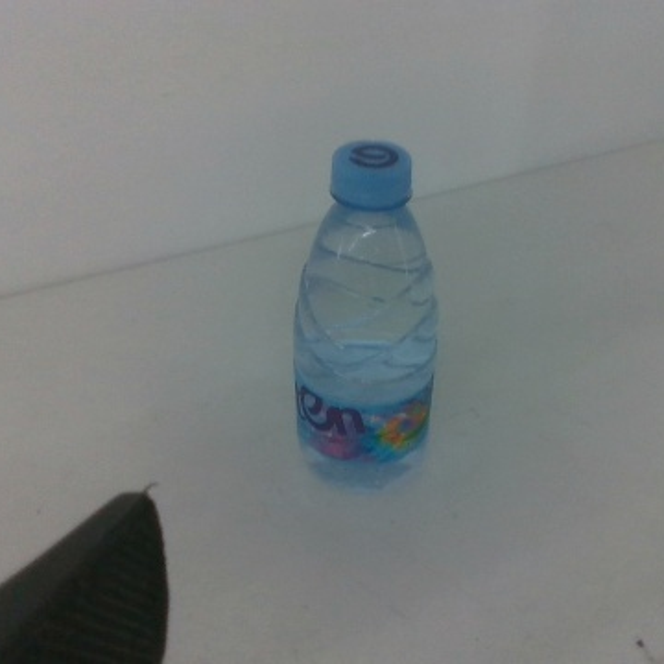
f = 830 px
width check, the bottle at pixel [371, 323] vs 0.09 m: is it wider
no
Range to the bottle at pixel [371, 323] (m)?
0.332 m
